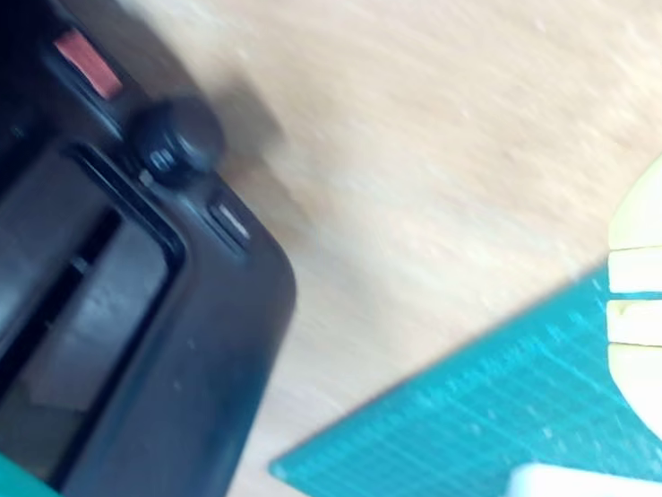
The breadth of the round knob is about 1.4 inches.
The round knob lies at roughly 10.1 inches from the camera.
